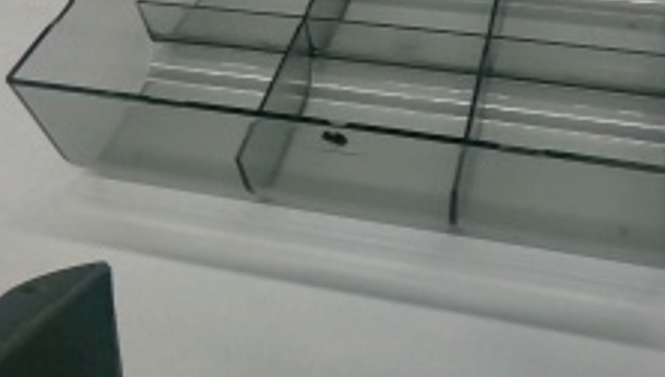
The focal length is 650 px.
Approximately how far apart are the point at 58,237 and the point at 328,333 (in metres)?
0.090

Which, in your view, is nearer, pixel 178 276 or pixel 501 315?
pixel 501 315

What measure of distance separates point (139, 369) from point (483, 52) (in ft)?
0.462

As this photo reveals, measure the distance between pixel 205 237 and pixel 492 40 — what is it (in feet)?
0.374

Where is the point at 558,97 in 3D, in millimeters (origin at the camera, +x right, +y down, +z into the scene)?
(74, -30, 212)

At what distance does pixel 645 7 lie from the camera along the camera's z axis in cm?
23.3

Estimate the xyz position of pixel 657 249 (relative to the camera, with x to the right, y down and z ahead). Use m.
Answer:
(0.085, 0.016, 0.164)

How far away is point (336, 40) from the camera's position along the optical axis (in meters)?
0.236

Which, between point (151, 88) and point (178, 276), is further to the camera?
point (151, 88)

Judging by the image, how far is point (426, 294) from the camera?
0.566ft

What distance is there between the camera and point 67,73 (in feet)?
0.661

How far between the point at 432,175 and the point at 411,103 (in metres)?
0.059

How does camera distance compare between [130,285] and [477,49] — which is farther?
[477,49]

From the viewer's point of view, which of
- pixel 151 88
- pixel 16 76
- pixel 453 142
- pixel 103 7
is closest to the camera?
pixel 453 142

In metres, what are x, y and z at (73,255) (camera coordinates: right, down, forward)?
(-0.076, 0.020, 0.196)

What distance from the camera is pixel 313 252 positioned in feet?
0.611

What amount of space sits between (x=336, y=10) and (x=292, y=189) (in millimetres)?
83

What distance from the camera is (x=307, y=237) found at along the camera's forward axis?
0.190m

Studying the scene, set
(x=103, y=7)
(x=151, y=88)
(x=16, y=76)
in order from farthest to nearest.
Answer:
(x=151, y=88) → (x=103, y=7) → (x=16, y=76)

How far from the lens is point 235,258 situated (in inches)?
7.41

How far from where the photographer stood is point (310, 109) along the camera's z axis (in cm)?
22.2

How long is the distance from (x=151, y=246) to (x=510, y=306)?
105mm

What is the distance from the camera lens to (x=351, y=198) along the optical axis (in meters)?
0.188
